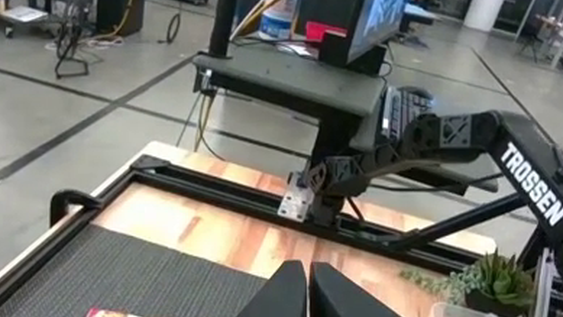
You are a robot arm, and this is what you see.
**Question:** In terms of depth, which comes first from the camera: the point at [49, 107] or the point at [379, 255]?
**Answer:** the point at [379, 255]

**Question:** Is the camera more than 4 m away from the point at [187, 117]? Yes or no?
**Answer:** no

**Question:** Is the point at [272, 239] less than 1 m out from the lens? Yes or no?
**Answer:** yes

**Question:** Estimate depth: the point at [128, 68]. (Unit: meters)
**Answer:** 3.23 m

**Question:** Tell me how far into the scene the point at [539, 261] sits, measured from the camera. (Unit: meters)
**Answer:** 0.65 m

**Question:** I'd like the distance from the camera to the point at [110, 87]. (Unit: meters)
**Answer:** 2.93 m

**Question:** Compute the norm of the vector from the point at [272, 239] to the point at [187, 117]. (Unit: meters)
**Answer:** 2.18 m

